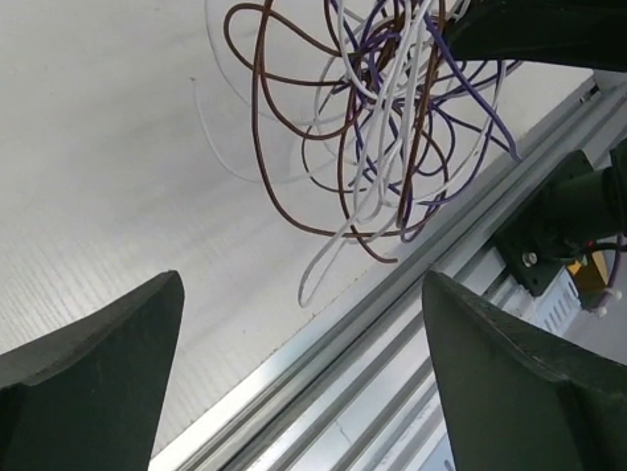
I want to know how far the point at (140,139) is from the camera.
Depth: 30.2cm.
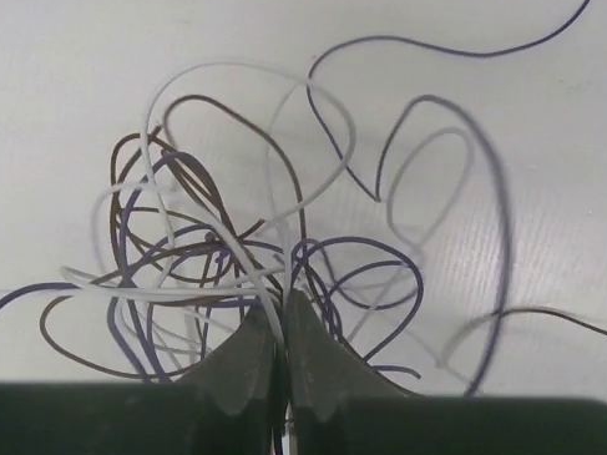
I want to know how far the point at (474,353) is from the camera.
Depth: 27.6cm.
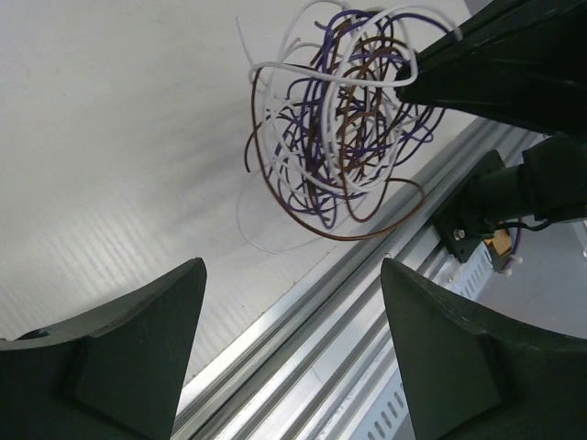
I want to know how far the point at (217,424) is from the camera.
Depth: 24.3cm.
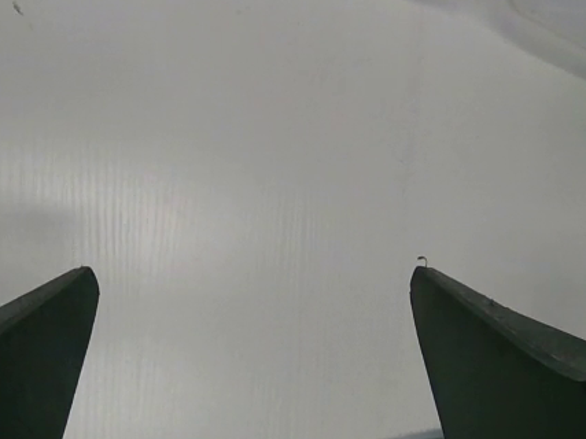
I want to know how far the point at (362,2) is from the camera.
Depth: 41.1cm.
